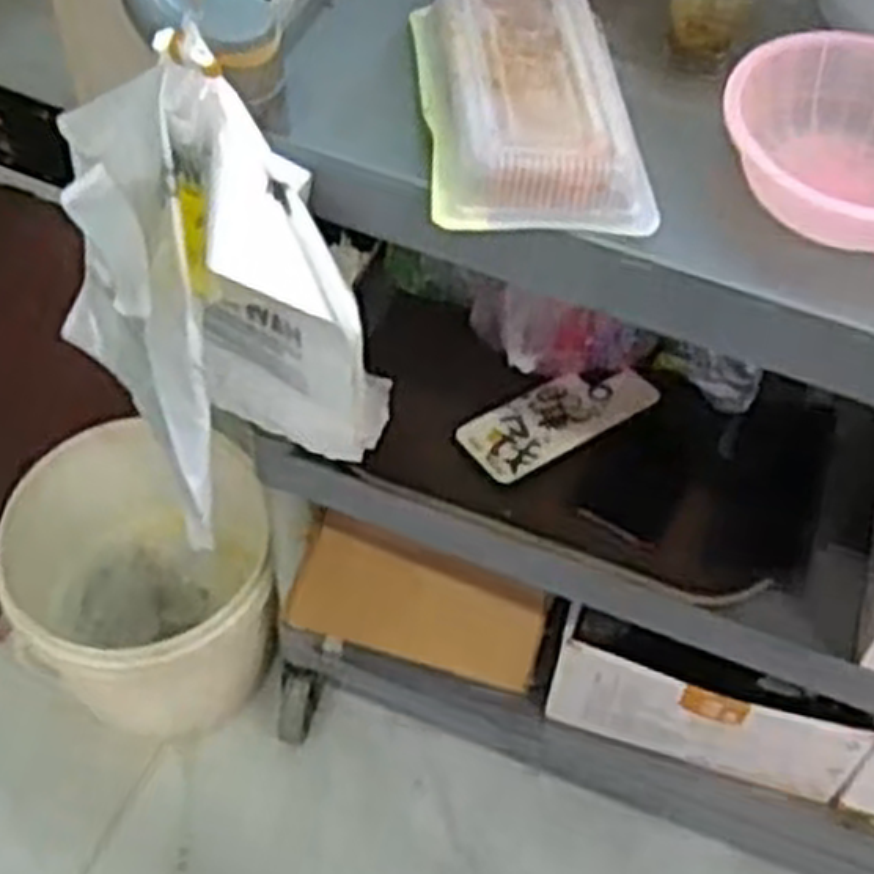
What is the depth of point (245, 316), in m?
0.680
